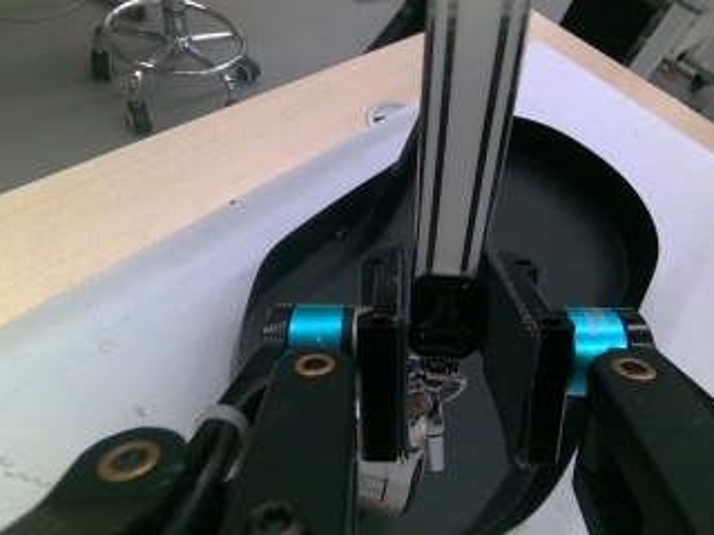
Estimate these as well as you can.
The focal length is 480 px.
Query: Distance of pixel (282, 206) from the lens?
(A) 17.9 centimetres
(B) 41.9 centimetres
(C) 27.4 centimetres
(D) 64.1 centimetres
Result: C
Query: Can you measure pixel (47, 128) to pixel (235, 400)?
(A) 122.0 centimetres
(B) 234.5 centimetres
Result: A
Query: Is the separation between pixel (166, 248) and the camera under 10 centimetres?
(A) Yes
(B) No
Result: B
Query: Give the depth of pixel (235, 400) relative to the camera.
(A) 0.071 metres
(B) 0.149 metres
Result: A
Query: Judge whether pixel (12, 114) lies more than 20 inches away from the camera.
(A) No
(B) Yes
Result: B
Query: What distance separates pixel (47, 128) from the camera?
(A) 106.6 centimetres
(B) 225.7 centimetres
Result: A
